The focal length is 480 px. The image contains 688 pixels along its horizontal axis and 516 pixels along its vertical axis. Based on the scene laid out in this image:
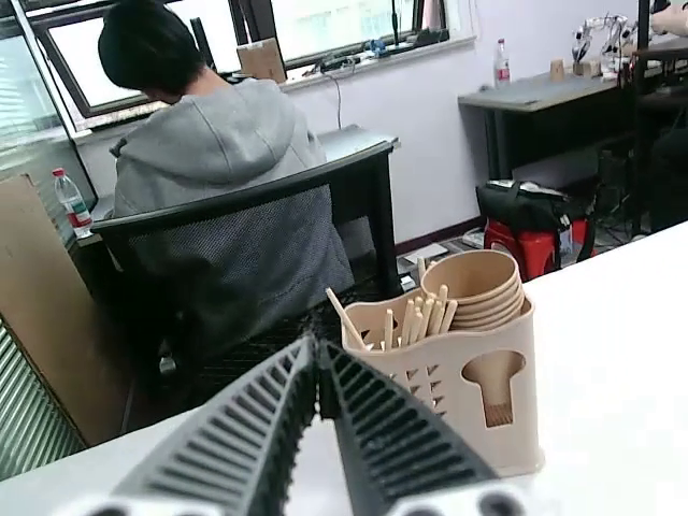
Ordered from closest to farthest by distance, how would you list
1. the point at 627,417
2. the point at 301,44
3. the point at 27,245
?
the point at 627,417 → the point at 27,245 → the point at 301,44

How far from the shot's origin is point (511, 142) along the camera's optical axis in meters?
2.334

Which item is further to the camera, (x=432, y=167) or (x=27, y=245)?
(x=432, y=167)

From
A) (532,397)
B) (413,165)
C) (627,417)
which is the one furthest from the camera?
(413,165)

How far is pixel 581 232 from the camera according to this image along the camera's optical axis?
160.1cm

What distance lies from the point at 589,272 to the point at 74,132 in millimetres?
1920

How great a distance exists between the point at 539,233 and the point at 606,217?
1130 mm

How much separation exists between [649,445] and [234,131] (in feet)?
2.587

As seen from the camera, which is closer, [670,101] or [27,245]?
[27,245]

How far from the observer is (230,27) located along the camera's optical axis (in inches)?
77.15

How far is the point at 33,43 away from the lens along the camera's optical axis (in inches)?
69.38

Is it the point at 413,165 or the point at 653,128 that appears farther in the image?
the point at 413,165

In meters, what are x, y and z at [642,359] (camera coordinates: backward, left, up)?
(-0.502, -0.306, -0.104)

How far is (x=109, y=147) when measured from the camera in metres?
1.947

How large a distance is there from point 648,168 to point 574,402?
199.3cm

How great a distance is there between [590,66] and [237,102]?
181.5 cm

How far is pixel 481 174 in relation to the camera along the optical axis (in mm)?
2558

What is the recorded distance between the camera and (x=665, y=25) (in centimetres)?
192.9

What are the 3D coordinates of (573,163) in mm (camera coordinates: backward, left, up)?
(-2575, -1204, 501)

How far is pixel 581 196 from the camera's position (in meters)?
2.644

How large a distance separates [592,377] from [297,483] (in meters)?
0.312

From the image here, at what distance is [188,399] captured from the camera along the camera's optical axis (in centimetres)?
92.8

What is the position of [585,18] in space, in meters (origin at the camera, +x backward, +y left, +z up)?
(-2.418, -1.192, 1.193)
